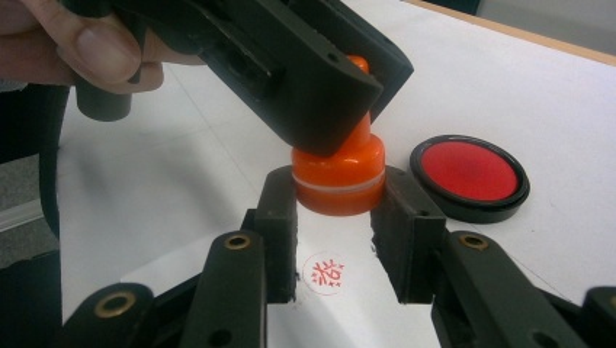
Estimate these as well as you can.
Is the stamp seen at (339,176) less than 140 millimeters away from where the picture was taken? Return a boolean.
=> True
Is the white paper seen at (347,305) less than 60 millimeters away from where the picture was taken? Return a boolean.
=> False
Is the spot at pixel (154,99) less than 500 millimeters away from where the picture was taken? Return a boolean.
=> True
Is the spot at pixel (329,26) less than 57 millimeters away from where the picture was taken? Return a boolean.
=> False
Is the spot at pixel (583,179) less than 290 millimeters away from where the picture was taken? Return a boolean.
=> True
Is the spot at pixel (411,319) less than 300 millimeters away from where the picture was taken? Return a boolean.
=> True
